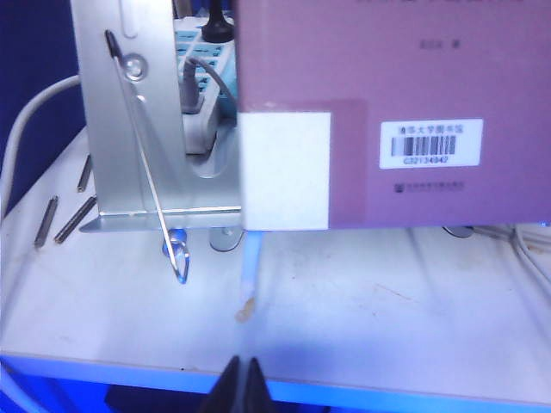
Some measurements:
Of the two, the point at [214, 260] and the point at [222, 179], which is closest to the camera?
Answer: The point at [222, 179] is the nearer one.
What's the distance to the point at [479, 69] from the camera position? Give it in inches.
Answer: I'd say 5.7 inches.
is the point at [34, 298] behind the point at [14, 220] depth-wise
(Y/N)
Answer: N
How far is the point at [34, 298] from the point at [214, 260]? Give it in inches.
Answer: Roughly 4.3 inches.
Could you work out the distance between the point at [222, 179] and the point at [458, 354]? Give it in inches.
Answer: Somewhere around 6.1 inches.
the depth at the point at [458, 354]? Give it in inches.
Answer: About 8.2 inches from the camera.
Work out how far the point at [14, 220] is from the point at [479, 69]. Give it in inches.
Answer: Roughly 12.2 inches in a straight line.
Checking: how far is the point at [200, 249] from my camera right now? Give it in inches.
Answer: Estimated at 10.4 inches.
